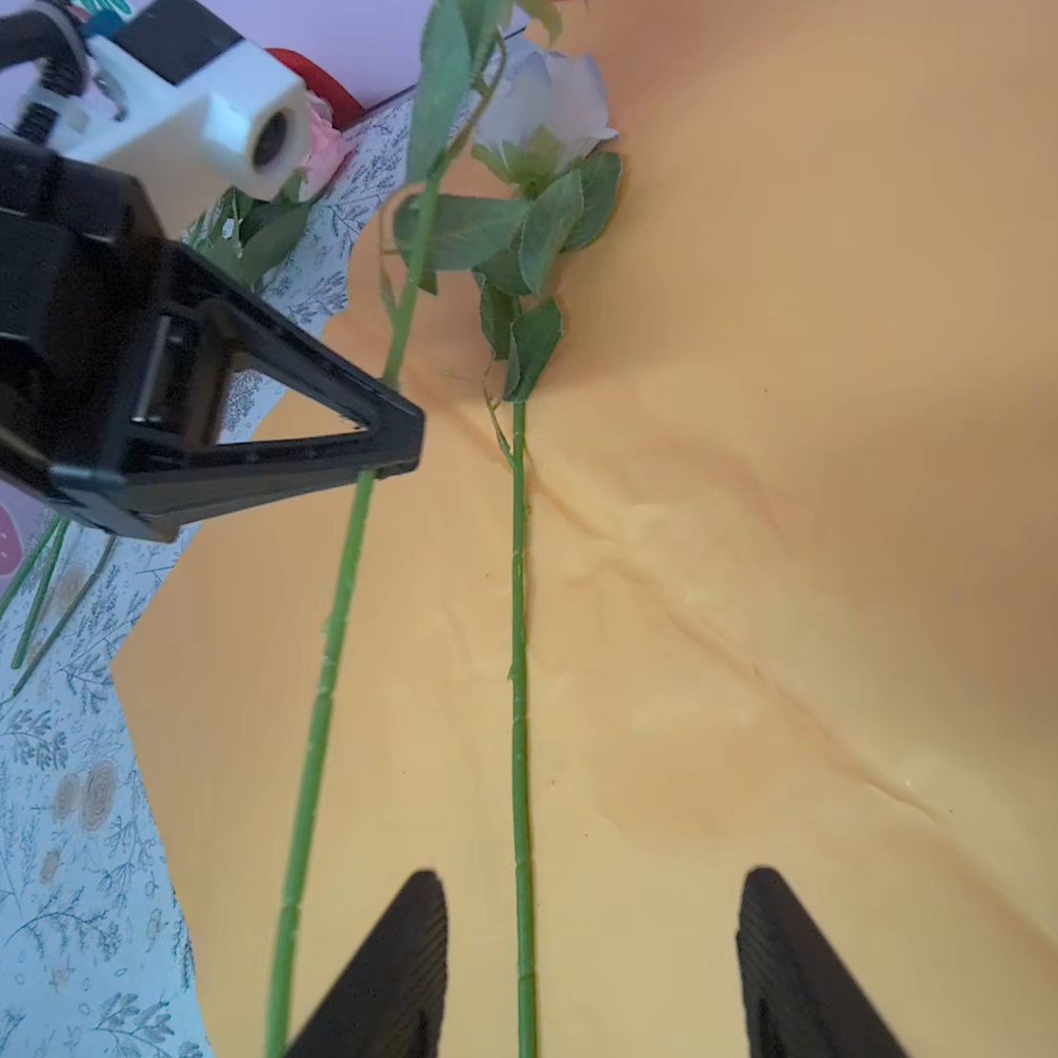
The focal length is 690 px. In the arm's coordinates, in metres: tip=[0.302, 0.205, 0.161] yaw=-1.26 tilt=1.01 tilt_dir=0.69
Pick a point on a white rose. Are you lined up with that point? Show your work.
White rose: pixel (546, 101)
Where the gripper would land if lowered straight down: (831, 883)
Offset right in the picture: about -0.071 m
Offset up in the picture: about 0.316 m
Picture right, in the arm's axes = (cos(yaw), sin(yaw)) = (cos(-1.26), sin(-1.26)) = (0.306, -0.952)
Picture up, in the arm's axes = (-sin(yaw), cos(yaw)) = (0.952, 0.306)
Move = offset right * picture right + offset up * picture up = -0.071 * (0.306, -0.952) + 0.316 * (0.952, 0.306) = (0.279, 0.164) m
New position = tip + move = (0.302, 0.205) + (0.279, 0.164) = (0.581, 0.369) m
Distance to move = sqrt(0.279^2 + 0.164^2) = 0.324 m
Lined up (within 0.02 m)? 0.324 >= 0.02, so no
